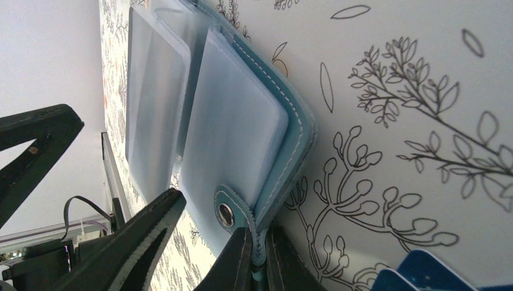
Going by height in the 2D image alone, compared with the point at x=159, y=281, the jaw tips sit higher.
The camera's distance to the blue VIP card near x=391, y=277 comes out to 6.0 centimeters.
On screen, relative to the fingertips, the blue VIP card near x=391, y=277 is lower.
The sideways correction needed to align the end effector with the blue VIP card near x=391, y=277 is 3.0 centimeters right.
